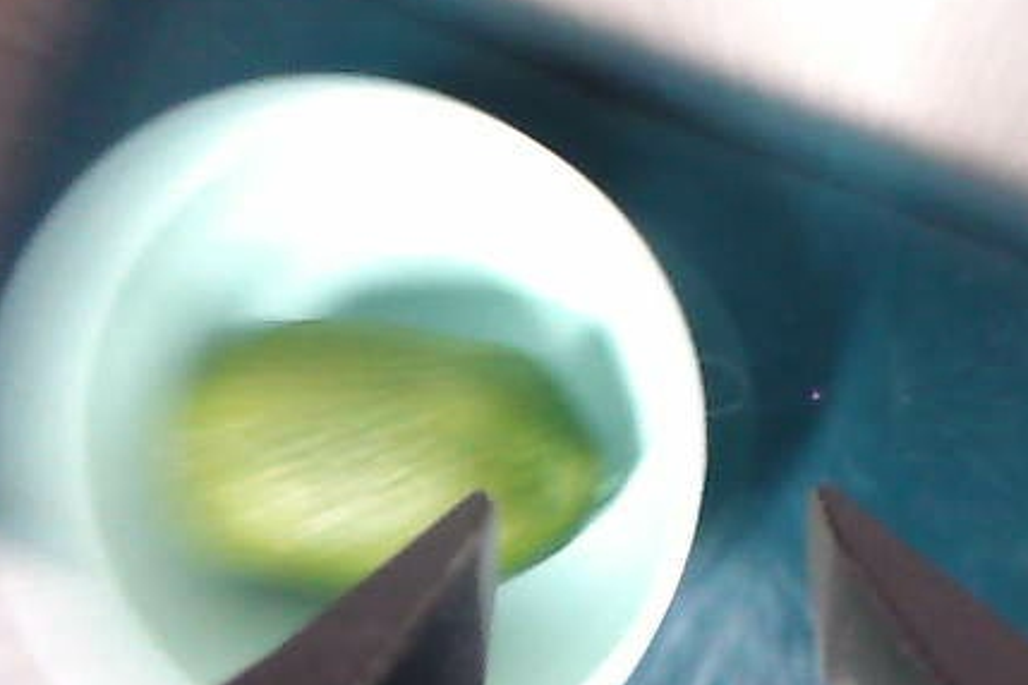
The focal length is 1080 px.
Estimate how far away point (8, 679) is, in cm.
25.2
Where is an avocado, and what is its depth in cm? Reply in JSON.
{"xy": [377, 456], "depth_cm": 18.3}
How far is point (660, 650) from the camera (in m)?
0.227
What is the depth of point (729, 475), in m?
0.227
